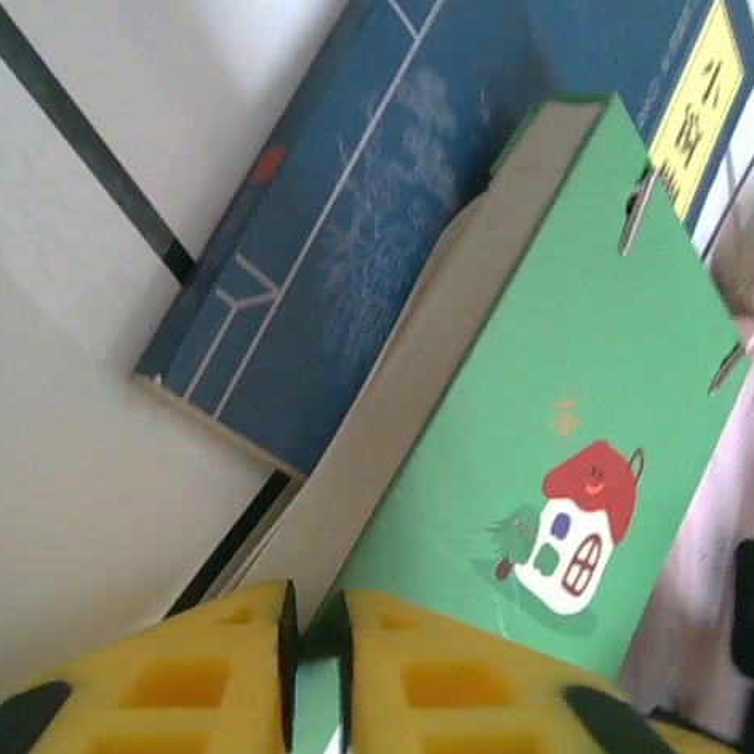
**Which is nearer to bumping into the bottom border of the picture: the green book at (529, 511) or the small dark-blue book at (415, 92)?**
the green book

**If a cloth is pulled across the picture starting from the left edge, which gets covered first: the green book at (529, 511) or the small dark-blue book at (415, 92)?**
the small dark-blue book

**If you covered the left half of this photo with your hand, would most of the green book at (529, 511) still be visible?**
yes

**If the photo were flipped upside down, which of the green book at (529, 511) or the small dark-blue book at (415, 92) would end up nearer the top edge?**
the green book

